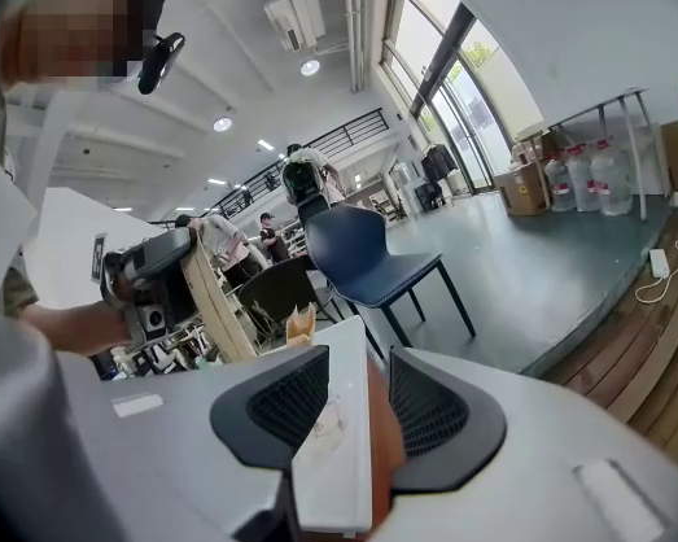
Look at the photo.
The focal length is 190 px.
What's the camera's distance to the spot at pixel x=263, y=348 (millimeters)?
1989 mm, roughly.
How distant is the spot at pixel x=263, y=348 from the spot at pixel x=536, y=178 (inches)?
I'd say 124.6 in.
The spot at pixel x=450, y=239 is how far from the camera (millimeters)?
The depth is 2039 mm.
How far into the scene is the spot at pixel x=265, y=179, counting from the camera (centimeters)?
605.6 cm from the camera.
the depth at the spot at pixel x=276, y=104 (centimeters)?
474.8 cm, roughly.
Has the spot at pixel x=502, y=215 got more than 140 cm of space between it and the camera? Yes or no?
Yes.
